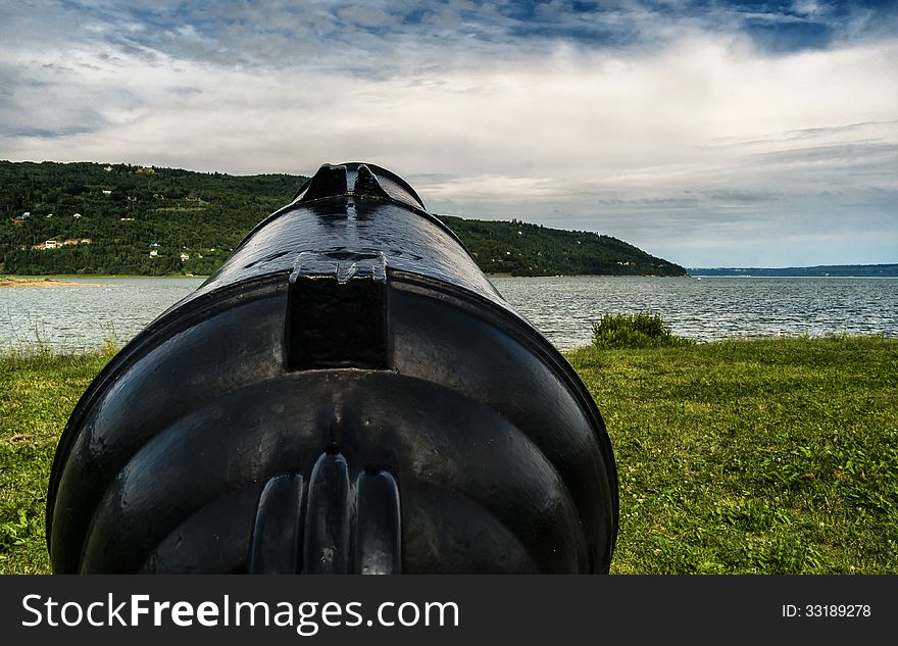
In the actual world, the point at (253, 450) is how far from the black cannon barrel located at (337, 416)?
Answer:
0.08 m
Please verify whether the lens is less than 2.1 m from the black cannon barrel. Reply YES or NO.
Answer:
YES
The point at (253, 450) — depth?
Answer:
1.04 m
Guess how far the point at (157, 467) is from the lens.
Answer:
1.04 m
